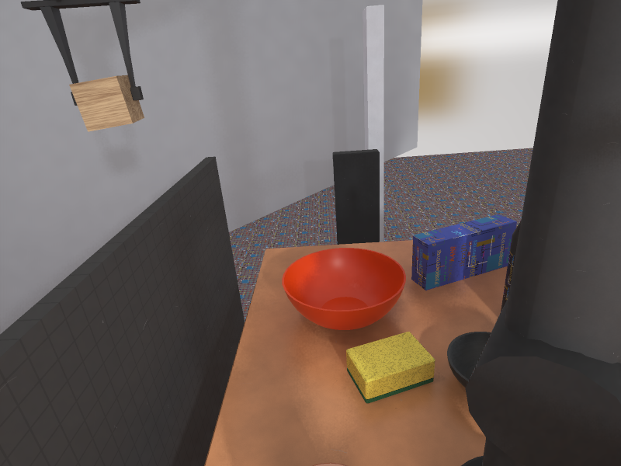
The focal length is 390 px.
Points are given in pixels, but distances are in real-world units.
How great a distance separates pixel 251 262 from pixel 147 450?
210.0 centimetres

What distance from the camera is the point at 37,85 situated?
190.4 centimetres

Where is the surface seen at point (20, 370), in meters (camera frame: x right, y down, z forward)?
(-0.208, 0.098, 0.277)

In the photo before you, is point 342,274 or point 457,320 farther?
point 342,274

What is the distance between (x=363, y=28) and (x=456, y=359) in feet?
6.020

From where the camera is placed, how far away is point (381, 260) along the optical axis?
0.662m

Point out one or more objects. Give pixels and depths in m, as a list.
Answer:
- bowl (344,286): 0.684 m
- block (106,102): 0.427 m
- sponge (390,366): 0.468 m
- box (461,251): 0.672 m

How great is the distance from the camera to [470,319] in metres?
0.595

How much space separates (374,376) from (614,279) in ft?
1.037

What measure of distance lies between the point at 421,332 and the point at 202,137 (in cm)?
242.8

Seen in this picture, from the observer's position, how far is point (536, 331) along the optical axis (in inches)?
8.54

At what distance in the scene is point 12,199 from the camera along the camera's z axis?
1921mm

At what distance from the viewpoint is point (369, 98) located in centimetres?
191.5

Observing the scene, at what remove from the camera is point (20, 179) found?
1.931 meters

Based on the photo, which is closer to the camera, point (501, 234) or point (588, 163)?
point (588, 163)

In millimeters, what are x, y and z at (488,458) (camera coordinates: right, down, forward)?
(132, 167, 286)

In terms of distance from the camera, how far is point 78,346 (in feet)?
1.118

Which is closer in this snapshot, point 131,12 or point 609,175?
point 609,175
